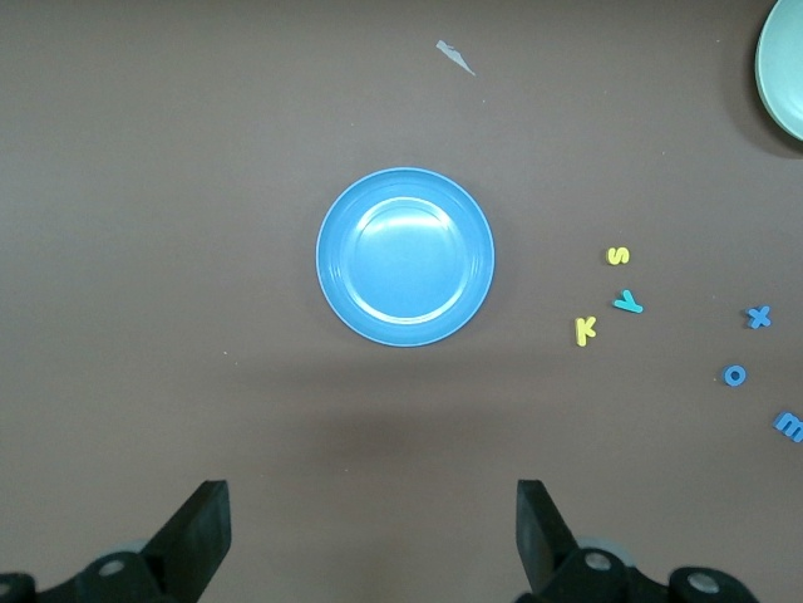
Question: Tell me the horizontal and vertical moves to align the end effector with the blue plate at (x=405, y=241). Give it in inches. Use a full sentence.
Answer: To line the gripper up with the blue plate at (x=405, y=241), it should move 0.4 in to the right and 4.0 in up.

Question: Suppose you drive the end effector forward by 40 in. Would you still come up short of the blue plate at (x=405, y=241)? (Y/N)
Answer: N

